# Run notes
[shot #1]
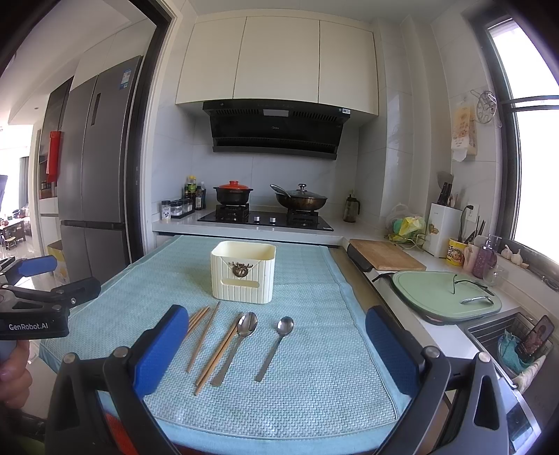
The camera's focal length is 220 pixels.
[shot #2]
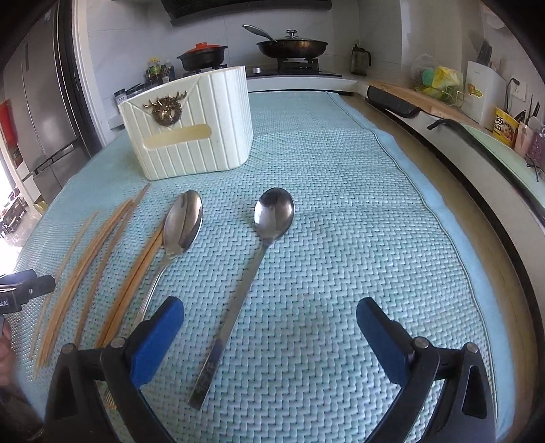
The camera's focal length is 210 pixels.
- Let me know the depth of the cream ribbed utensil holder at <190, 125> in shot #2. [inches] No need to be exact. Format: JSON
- {"estimate_in": 8}
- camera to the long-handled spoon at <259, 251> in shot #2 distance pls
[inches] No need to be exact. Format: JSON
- {"estimate_in": 7}
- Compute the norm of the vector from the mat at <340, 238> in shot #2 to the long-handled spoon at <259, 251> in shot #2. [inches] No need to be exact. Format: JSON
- {"estimate_in": 3}
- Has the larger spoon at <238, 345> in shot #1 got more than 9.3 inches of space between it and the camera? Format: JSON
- {"estimate": true}
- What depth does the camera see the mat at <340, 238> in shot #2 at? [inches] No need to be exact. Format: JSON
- {"estimate_in": 7}
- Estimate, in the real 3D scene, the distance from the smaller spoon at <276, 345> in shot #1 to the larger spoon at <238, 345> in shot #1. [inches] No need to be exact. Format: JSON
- {"estimate_in": 3}
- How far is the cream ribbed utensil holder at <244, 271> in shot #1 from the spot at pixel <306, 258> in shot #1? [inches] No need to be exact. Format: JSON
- {"estimate_in": 16}
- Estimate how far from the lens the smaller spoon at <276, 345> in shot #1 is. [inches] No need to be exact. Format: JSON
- {"estimate_in": 16}
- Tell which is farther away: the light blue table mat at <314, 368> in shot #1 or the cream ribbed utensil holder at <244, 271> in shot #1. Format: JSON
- {"estimate": "cream ribbed utensil holder"}
